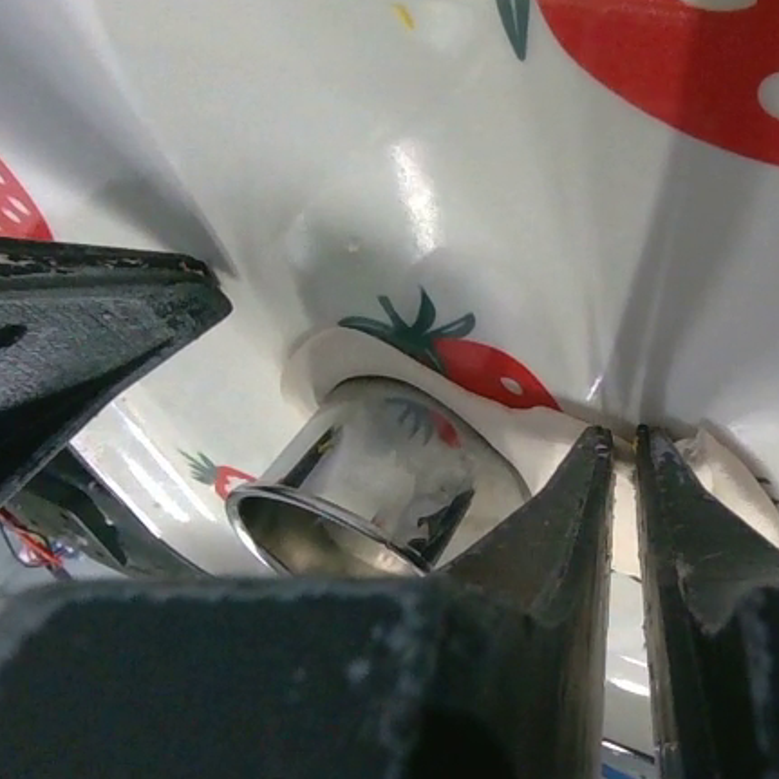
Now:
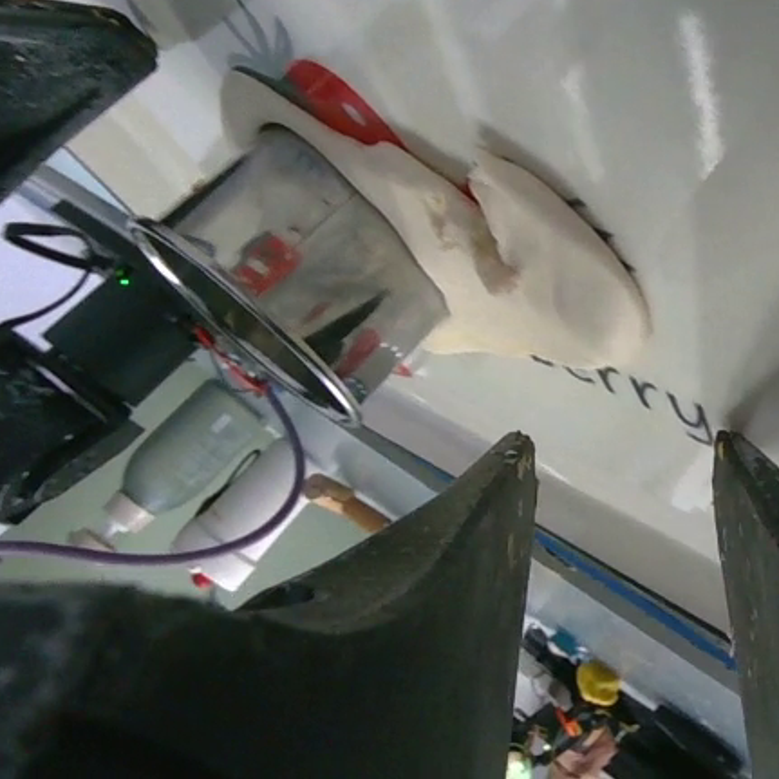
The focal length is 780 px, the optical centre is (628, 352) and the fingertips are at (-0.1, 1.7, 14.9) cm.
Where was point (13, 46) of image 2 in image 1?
[104, 305]
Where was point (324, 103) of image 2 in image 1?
[470, 370]
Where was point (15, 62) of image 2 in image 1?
[100, 320]
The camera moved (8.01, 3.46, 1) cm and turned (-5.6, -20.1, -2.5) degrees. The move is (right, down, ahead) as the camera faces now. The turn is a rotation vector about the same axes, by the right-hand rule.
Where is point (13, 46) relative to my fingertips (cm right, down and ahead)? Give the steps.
Same point in image 1: (104, 305)
Lens distortion: small
Without the rotation = (104, 305) rotated by (5.6, 20.1, 2.5) degrees = (437, 225)
Disparity in x = 437 - 13 = 424 px
Pixels from centre = 437 - 628 = -191 px
Depth = (focal length * move right - pixels from centre * move ahead) / disparity = (780 * 8.01 - (-191) * 1) / 424 = (6247.8 - (-191)) / 424 = 6438.8 / 424 = 15.2 cm
Right of the camera ~ -12.1 cm
Down from the camera ~ -6.1 cm
From the fingertips = (right, down, depth) - fingertips = (-12.1, -6.1, 15.2) - (-0.1, 1.7, 14.9) = (-12.0, -7.8, 0.3) cm
Would closing now pinch that exact spot? no
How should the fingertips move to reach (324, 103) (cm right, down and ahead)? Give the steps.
Same point in image 1: (470, 370)
Lens distortion: small
Without the rotation = (470, 370) rotated by (5.6, 20.1, 2.5) degrees = (748, 292)
Disparity in x = 748 - 324 = 424 px
Pixels from centre = 748 - 628 = 120 px
Depth = (focal length * move right - pixels from centre * move ahead) / disparity = (780 * 8.01 - 120 * 1) / 424 = (6247.8 - 120) / 424 = 6127.8 / 424 = 14.5 cm
Right of the camera = (x - centre x) * depth / focal length = (324 - 628) * 14.5 / 780 = -5.7 cm
Down from the camera = (y - centre y) * depth / focal length = (103 - 352) * 14.5 / 780 = -4.6 cm
From the fingertips = (right, down, depth) - fingertips = (-5.7, -4.6, 14.5) - (-0.1, 1.7, 14.9) = (-5.6, -6.3, -0.4) cm
Would closing now pinch that exact spot? no
